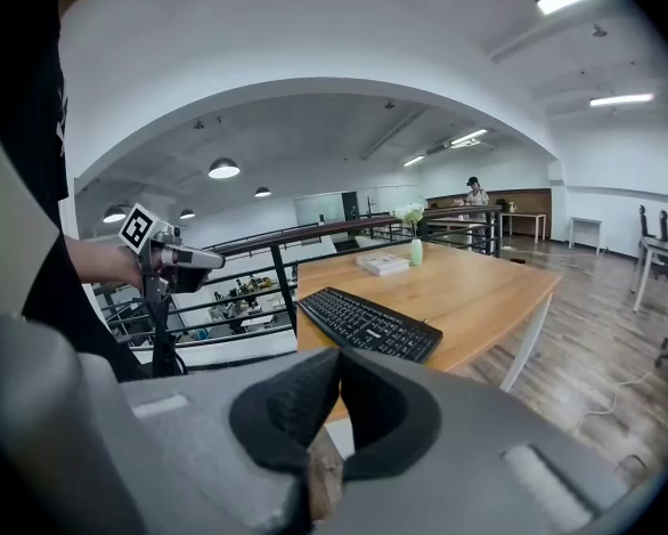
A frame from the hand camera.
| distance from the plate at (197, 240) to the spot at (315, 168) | Plate not found. |
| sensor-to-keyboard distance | 1.3 ft. |
